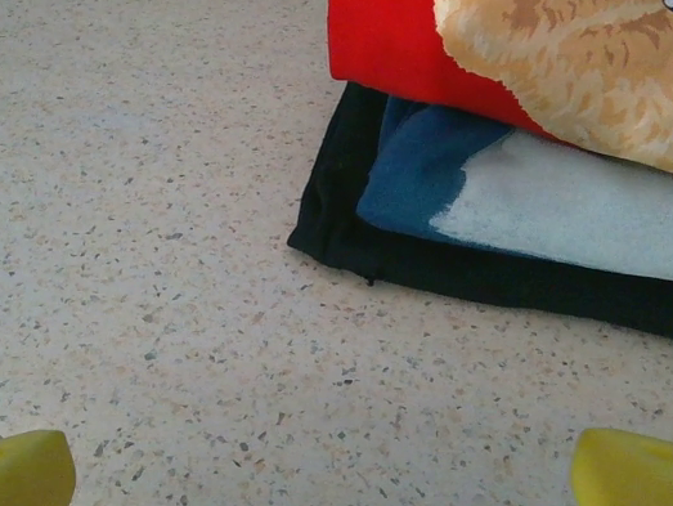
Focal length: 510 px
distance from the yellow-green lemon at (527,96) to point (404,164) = no yellow-green lemon in view
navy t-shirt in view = yes
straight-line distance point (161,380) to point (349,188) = 11.0 centimeters
